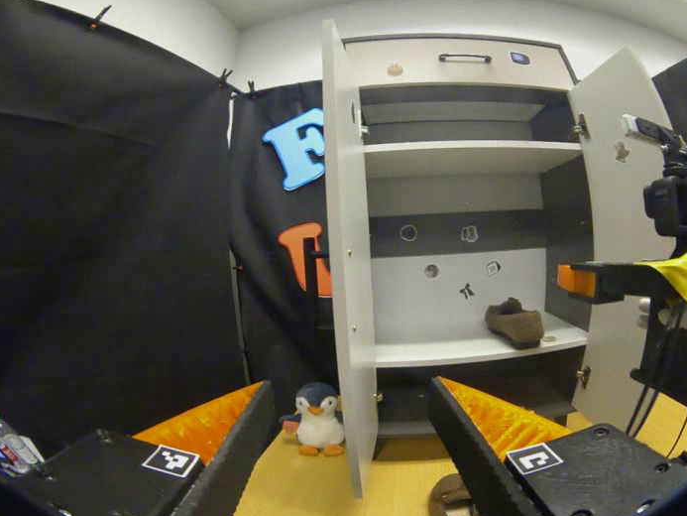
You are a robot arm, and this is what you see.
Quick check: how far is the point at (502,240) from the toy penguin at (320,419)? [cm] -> 71.9 cm
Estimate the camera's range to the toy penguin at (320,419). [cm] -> 71.1 cm
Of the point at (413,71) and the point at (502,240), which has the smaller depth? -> the point at (413,71)
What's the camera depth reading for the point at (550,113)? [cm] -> 57.3 cm
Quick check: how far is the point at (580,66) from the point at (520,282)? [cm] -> 197.2 cm
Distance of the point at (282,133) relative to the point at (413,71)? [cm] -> 77.2 cm
